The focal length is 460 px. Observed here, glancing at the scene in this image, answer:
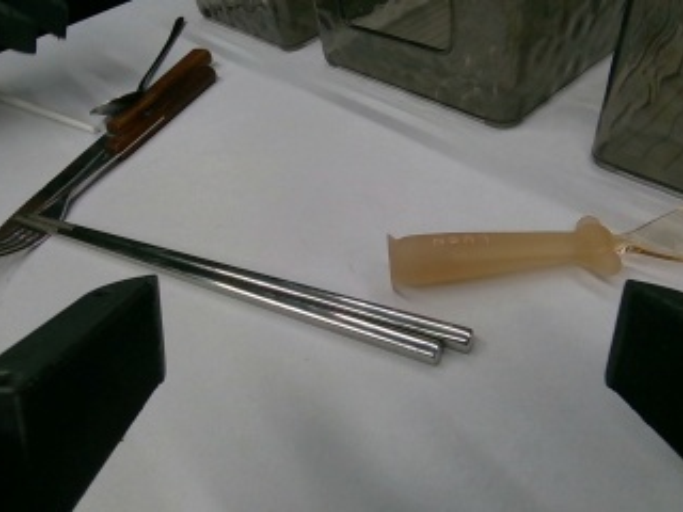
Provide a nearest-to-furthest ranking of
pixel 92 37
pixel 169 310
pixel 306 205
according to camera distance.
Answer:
pixel 169 310 → pixel 306 205 → pixel 92 37

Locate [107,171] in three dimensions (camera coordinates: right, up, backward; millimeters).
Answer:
(-139, 50, -272)

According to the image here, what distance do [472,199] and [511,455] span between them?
108 mm

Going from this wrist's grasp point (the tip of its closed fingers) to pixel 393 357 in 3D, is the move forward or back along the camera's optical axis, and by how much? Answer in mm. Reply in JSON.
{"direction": "forward", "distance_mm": 45}

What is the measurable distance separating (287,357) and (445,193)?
0.10 metres

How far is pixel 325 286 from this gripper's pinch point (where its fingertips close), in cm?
7.3

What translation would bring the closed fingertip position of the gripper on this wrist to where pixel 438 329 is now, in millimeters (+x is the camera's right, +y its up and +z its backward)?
(25, -16, -46)

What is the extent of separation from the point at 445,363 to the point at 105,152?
0.24 meters

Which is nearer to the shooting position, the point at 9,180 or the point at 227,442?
the point at 227,442

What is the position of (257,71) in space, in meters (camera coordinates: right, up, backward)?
(-0.059, 0.130, -0.325)

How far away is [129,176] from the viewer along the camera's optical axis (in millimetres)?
265

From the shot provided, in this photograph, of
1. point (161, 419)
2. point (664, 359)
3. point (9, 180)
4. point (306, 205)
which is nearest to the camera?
point (664, 359)

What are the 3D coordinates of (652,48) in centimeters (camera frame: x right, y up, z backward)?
(10.7, 7.2, -16.0)

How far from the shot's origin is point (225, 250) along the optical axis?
0.21 metres

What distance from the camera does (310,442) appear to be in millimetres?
143

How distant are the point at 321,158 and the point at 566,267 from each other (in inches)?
5.10

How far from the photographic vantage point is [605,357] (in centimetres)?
14.4

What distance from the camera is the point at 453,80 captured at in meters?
0.23

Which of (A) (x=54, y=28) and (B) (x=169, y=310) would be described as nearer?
(B) (x=169, y=310)

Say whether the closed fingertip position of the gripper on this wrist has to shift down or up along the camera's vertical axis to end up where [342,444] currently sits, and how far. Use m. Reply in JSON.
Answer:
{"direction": "down", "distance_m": 0.049}

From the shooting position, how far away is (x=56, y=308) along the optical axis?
202mm

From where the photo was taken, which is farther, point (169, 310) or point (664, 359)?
point (169, 310)

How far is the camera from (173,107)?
30.0 centimetres

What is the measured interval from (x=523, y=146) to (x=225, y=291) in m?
0.15

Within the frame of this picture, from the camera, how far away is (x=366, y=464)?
0.14 meters

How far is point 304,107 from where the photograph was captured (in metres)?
0.28

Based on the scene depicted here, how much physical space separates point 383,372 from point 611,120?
13.6cm
